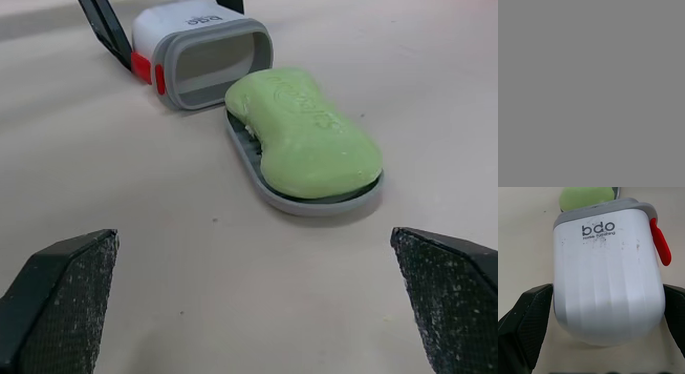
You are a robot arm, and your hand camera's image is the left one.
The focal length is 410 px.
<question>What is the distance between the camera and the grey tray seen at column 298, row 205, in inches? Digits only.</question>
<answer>6.5</answer>
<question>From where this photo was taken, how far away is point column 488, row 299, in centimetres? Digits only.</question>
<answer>7.0</answer>
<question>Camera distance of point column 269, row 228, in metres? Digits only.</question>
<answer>0.166</answer>
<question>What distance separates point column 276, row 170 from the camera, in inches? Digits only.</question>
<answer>6.5</answer>
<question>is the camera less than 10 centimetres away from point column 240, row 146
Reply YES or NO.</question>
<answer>NO.</answer>
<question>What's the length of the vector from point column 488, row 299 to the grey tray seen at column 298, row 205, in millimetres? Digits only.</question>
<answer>97</answer>
